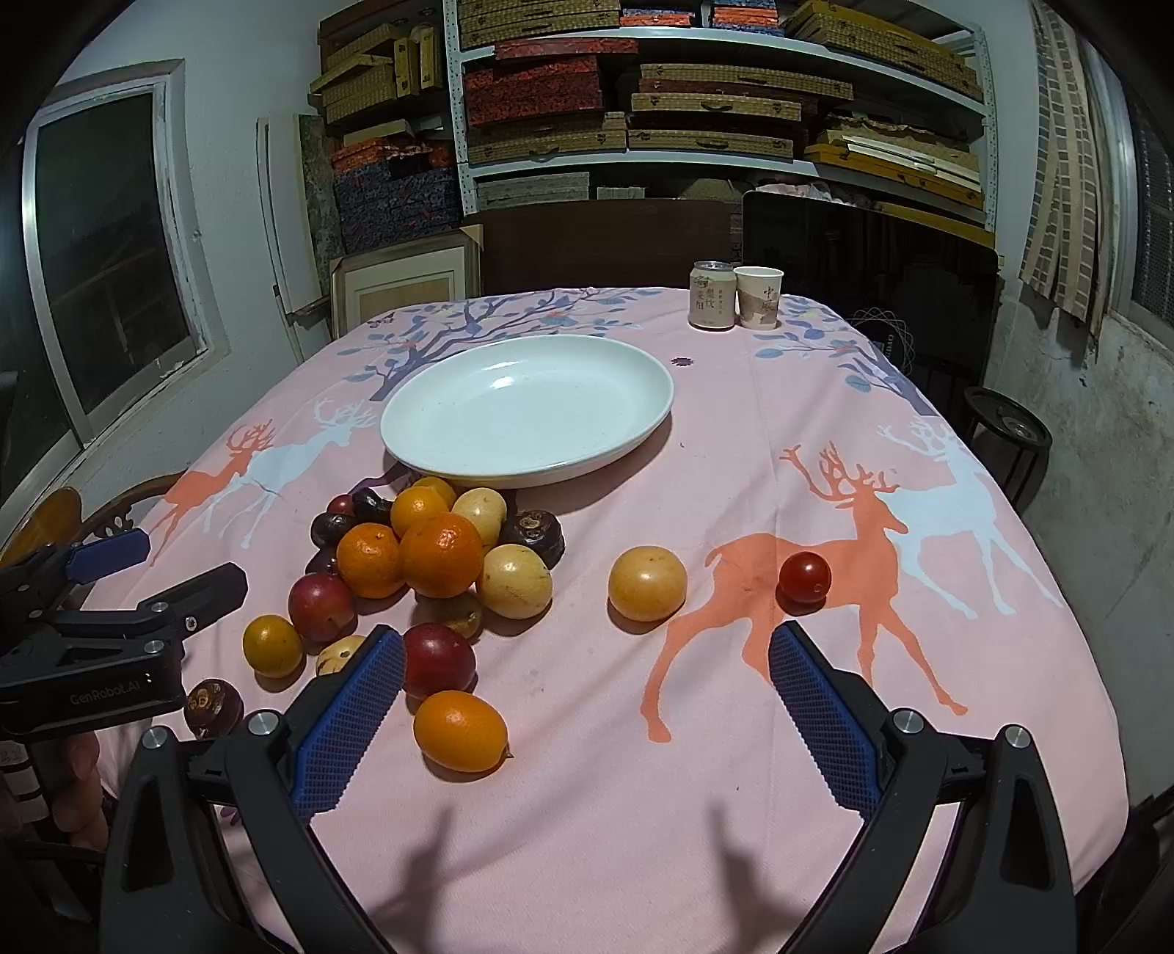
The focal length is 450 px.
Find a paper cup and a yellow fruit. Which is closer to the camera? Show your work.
Paper cup: pixel (759, 296), depth ≈ 54.3 cm
Yellow fruit: pixel (646, 583), depth ≈ 22.6 cm
Depths: 22.6 < 54.3
Closer to the camera: yellow fruit
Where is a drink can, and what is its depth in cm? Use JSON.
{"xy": [711, 296], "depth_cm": 54.6}
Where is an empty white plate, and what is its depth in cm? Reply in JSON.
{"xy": [524, 414], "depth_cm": 40.3}
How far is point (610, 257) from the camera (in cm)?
132.3
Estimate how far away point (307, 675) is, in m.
0.208
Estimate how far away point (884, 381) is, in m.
0.426
